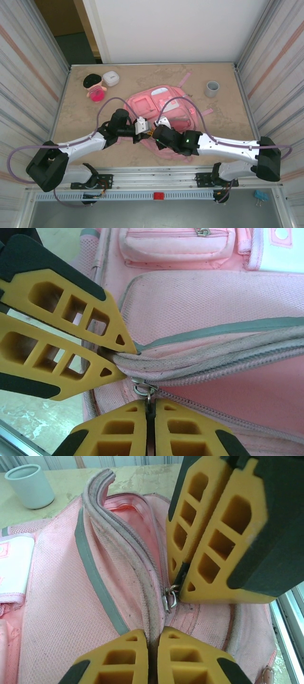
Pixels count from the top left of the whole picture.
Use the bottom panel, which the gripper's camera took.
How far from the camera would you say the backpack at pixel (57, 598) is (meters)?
It's about 0.159 meters away.
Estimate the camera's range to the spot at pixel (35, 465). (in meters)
Estimated at 0.420 meters.
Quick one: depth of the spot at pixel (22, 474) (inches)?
The spot at pixel (22, 474) sits about 16.9 inches away.
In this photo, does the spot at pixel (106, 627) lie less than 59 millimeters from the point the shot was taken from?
Nope.
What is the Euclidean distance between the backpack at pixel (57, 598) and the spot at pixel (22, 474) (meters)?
Looks like 0.427 meters.
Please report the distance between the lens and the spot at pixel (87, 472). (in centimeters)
Close to 55.7 centimeters.
